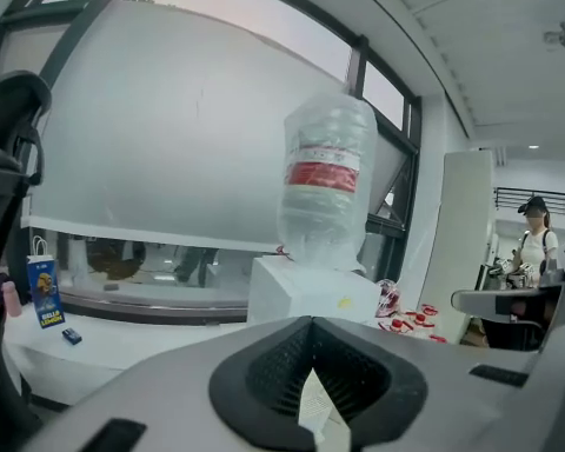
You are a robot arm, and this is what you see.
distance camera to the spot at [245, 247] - 36.9 in.
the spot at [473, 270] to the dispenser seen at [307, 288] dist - 55.6 in.
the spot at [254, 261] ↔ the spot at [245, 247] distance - 15.6 in.
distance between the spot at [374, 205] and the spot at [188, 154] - 54.3 in.
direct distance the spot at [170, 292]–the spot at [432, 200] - 78.7 in.
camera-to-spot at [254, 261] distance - 22.0 in.
